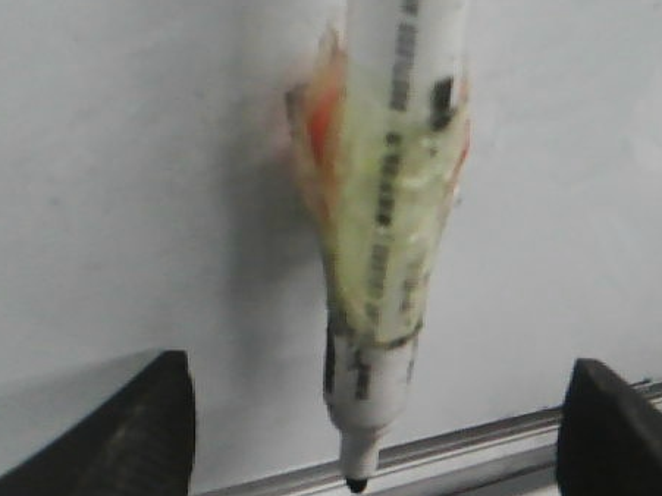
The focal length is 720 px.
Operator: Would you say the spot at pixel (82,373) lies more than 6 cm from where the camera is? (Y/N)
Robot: Y.
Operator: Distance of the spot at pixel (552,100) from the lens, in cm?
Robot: The spot at pixel (552,100) sits about 13.6 cm away.
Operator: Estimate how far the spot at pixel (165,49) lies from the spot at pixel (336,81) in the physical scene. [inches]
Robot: Around 1.0 in, point to point.
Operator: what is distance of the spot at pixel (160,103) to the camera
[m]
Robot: 0.106 m or so.
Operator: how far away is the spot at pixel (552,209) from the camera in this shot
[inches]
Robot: I'd say 6.1 in.
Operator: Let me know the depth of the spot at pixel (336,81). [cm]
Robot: The camera is 10.0 cm from the spot at pixel (336,81).
